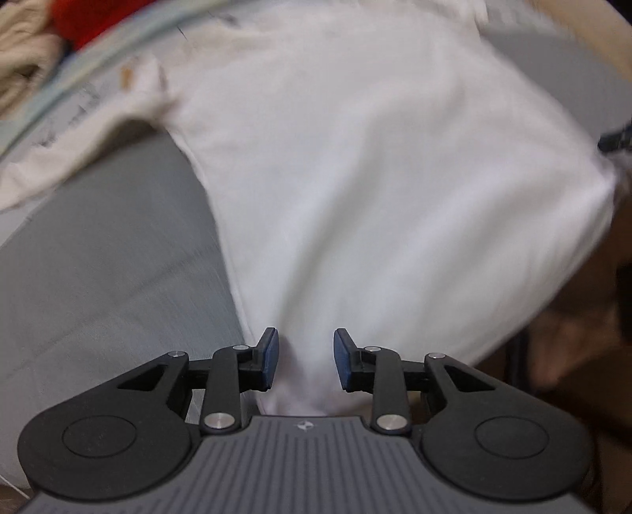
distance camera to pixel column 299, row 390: 159 millimeters
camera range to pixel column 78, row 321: 197 millimeters
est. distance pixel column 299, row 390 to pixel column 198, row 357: 72 millimeters
